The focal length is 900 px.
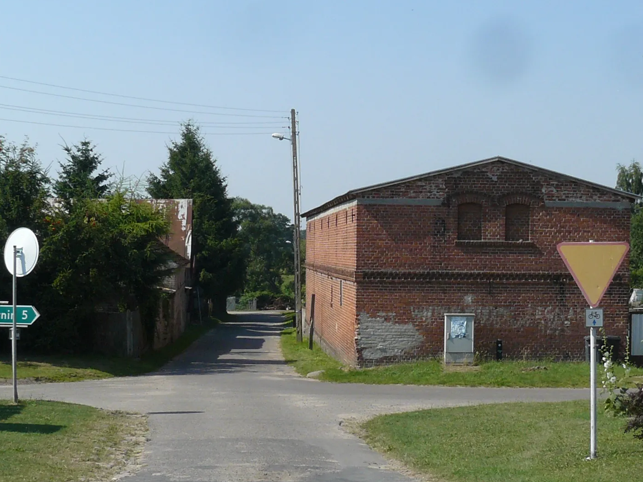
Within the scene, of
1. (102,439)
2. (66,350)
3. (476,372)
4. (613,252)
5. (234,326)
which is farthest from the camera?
(234,326)

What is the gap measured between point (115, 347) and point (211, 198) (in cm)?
3477

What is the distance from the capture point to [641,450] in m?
11.2

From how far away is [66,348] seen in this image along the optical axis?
92.9ft

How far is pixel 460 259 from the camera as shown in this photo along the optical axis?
83.5ft

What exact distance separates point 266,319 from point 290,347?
30.2 metres

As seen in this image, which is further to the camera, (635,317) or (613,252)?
(635,317)

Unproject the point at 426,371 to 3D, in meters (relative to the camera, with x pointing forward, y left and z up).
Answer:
(24.20, -2.84, -3.52)

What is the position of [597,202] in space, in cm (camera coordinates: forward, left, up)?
(2553, -785, 110)

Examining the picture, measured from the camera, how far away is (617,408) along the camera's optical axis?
12011mm

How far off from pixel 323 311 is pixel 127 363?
9937mm

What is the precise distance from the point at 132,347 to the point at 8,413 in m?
14.0

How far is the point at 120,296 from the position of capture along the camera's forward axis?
2923 cm

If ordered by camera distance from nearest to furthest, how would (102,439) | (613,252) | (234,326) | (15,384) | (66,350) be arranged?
(613,252)
(102,439)
(15,384)
(66,350)
(234,326)

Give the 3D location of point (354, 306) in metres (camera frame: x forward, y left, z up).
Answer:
(25.91, -0.94, -1.89)

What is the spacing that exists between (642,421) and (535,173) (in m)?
14.9

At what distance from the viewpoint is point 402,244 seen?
83.7 ft

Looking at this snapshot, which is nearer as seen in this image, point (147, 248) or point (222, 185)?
point (147, 248)

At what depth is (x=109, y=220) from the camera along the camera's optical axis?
29.5 m

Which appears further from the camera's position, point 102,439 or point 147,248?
point 147,248

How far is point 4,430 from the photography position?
13691 millimetres

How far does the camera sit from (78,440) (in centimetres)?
1334

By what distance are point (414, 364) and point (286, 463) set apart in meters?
13.7
